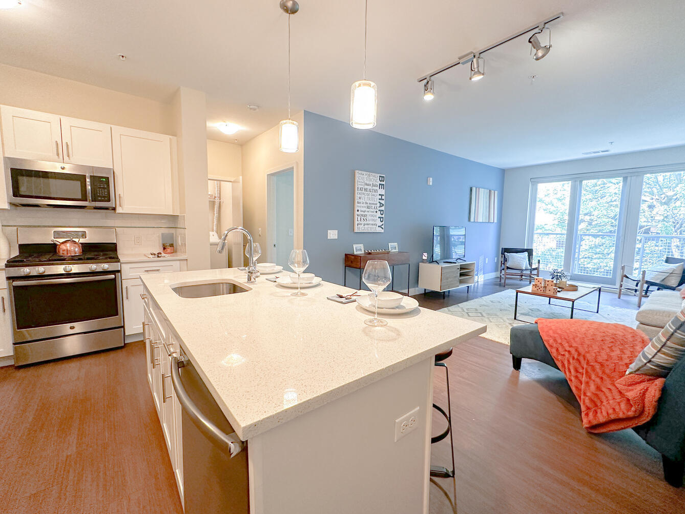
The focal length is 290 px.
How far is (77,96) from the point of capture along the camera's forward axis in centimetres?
306

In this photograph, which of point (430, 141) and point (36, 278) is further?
point (430, 141)

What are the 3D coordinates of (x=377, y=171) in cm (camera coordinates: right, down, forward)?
(55, -133, 448)

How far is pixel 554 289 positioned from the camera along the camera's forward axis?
3669 millimetres

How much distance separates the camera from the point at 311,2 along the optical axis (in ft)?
6.17

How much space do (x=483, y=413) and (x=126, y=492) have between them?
2050 mm

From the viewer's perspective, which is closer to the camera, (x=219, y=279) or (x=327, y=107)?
(x=219, y=279)

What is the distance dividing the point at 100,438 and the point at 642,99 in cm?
561

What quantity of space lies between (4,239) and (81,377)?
153 centimetres

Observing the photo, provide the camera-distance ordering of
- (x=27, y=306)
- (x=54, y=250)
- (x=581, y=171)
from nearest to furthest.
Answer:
(x=27, y=306), (x=54, y=250), (x=581, y=171)

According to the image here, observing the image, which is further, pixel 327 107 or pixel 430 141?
pixel 430 141

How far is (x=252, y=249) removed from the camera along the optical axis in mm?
1849

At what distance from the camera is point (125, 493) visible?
4.53 feet

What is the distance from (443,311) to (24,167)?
4.78 meters

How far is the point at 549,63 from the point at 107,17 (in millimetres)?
3491

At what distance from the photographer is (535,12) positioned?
1.90 metres

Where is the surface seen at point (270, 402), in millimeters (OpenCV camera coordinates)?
(-150, 304, 608)

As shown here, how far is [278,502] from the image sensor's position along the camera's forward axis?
0.66 meters

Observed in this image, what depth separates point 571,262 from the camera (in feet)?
20.1

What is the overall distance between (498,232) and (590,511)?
22.5 ft

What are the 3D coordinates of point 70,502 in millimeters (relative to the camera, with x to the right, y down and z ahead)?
(-1223, 1109, 1332)

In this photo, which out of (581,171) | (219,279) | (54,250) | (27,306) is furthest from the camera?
(581,171)

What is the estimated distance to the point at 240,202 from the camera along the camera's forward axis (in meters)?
5.23
